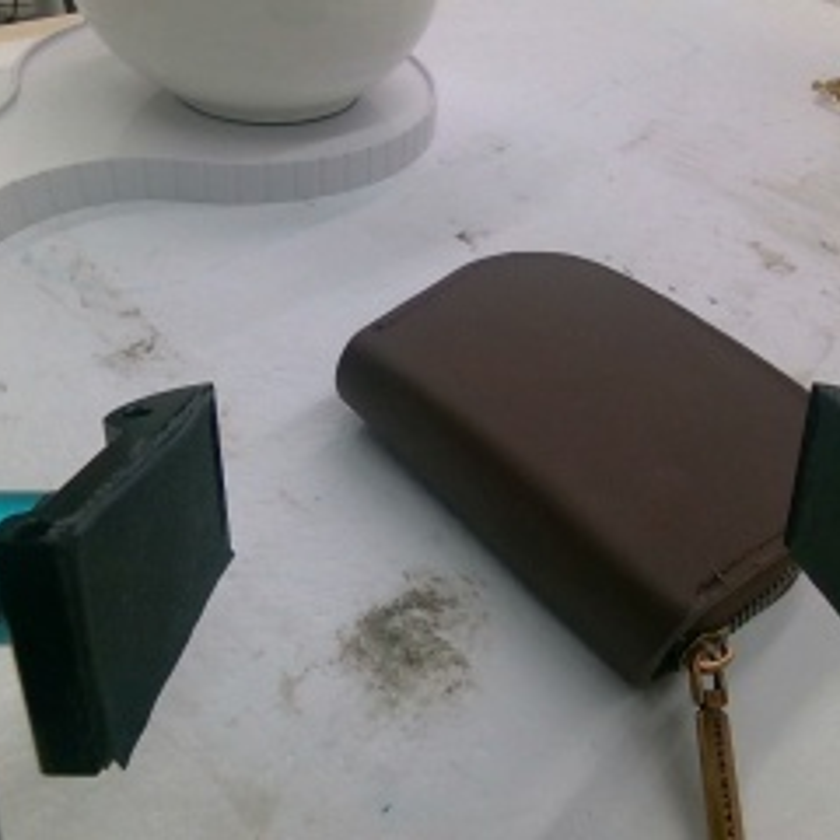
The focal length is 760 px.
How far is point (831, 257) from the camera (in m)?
0.295
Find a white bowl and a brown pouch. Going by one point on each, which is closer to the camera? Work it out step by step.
White bowl: at (257, 61), depth ≈ 25.1 cm
Brown pouch: at (579, 411), depth ≈ 17.3 cm
Compare the depths: 17.3 < 25.1
Answer: brown pouch
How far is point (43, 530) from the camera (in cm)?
6.6
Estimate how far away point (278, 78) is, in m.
0.259
